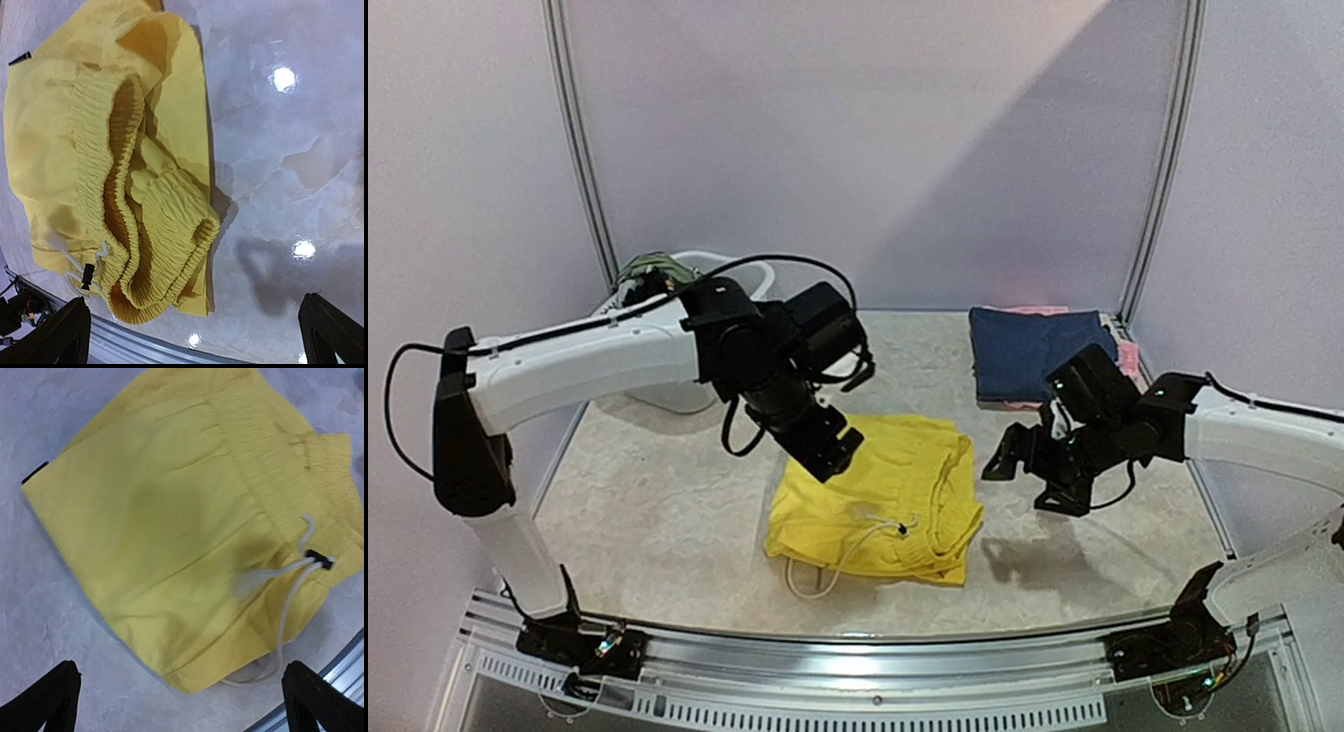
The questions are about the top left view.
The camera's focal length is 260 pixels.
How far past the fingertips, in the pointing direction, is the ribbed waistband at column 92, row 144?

About 11.3 cm.

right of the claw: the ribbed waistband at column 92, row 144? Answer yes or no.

No

